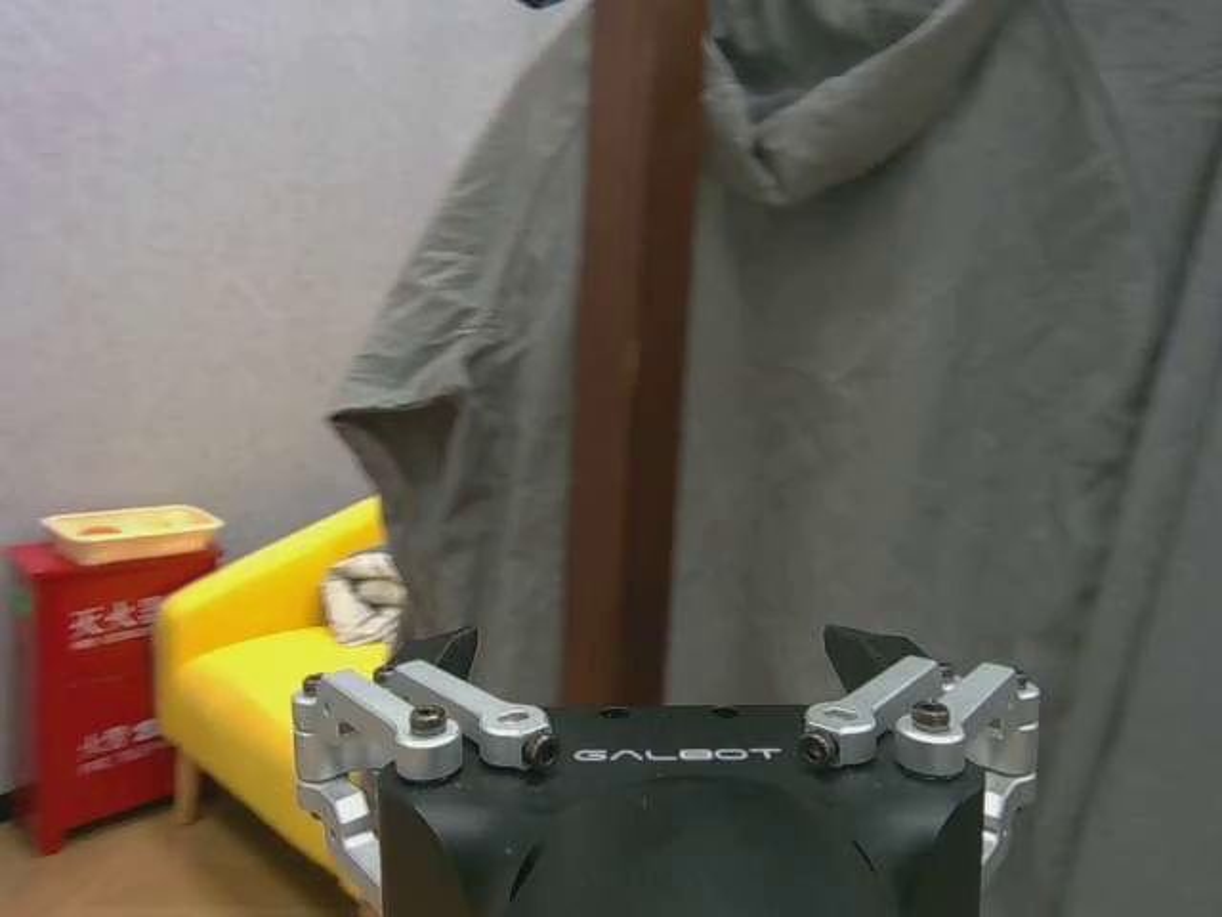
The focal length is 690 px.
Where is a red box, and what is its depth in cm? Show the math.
Location: (96, 759)
Opposite edges: (113, 564), (113, 814)
Size in the image = 814 − 564 = 250 px
Real size ≈ 50.2 cm
Distance from the camera = focal length × real size / size in the image = 690 × 50.2 / 250 = 138.6 cm
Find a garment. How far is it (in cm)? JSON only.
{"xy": [936, 300], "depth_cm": 29.5}
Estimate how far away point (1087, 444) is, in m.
0.261
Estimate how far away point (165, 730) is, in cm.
137.3
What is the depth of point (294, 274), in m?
1.568
